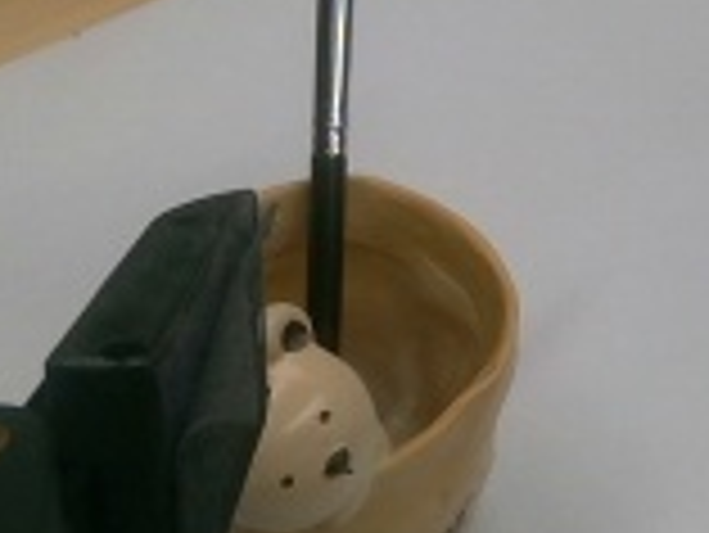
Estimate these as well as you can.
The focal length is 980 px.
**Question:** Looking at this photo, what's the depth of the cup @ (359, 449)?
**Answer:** 14.6 cm

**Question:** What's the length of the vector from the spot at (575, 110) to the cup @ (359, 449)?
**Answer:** 22.8 cm

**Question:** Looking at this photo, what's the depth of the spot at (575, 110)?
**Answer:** 34.4 cm

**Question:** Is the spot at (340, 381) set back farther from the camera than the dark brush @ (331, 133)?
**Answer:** No

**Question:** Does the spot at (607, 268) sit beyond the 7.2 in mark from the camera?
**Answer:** Yes

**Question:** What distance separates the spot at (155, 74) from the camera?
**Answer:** 34.4 cm

